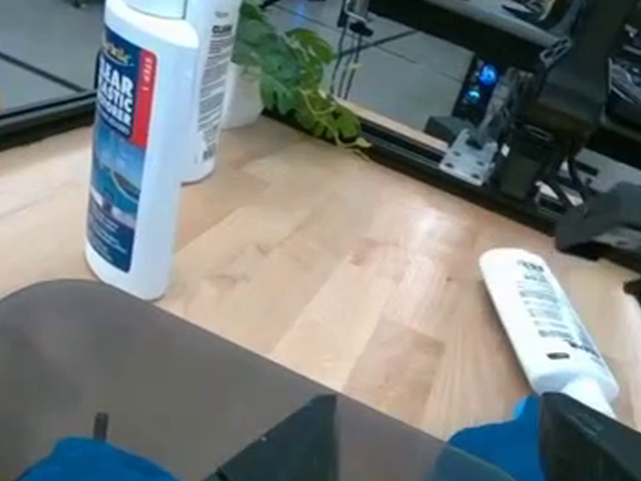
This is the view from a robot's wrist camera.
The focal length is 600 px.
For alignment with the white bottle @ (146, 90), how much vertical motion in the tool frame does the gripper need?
In the end effector frame, the vertical misalignment between the approach axis and the white bottle @ (146, 90) is 57 millimeters up.
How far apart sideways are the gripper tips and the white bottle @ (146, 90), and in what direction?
Seen from the wrist camera, the white bottle @ (146, 90) is offset from the fingertips by 122 millimeters to the left.
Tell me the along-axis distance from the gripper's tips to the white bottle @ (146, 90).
The along-axis distance from the fingertips to the white bottle @ (146, 90) works out to 201 millimeters.
